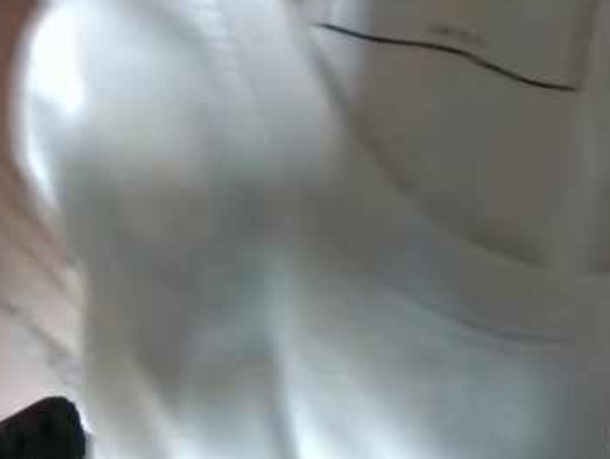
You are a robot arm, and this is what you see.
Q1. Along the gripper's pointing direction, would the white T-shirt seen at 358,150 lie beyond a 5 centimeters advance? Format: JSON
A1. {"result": true}

